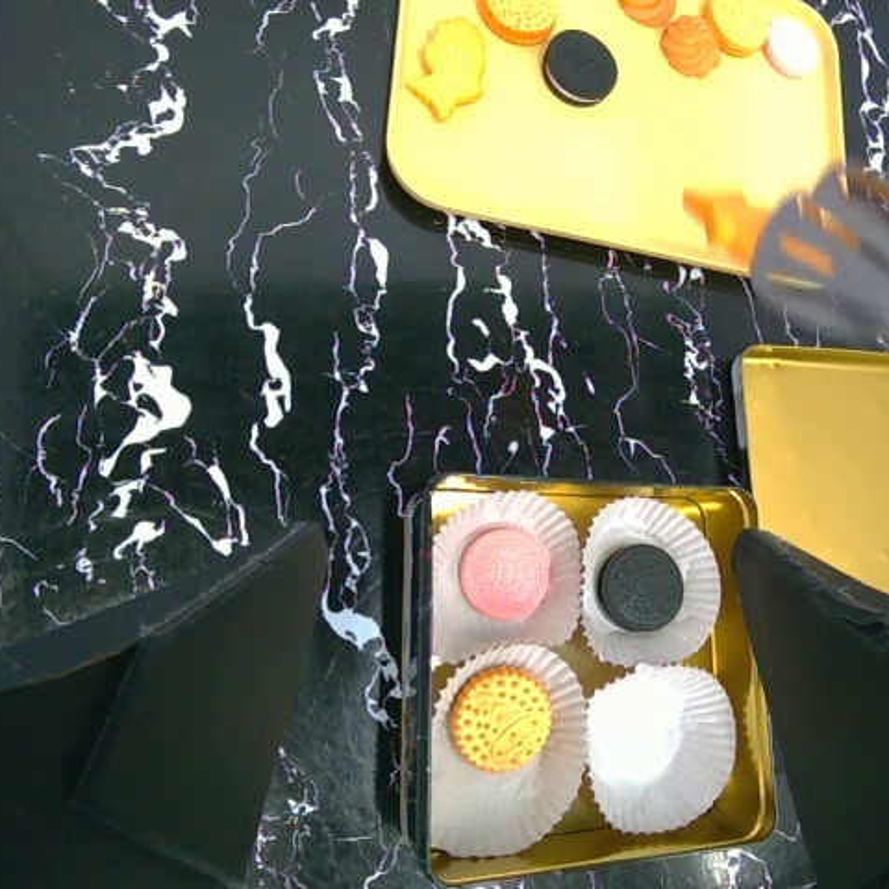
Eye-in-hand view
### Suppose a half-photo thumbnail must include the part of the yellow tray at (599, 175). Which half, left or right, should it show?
Right.

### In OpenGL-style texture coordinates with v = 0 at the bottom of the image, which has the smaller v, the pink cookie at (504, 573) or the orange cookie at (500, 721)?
The orange cookie.

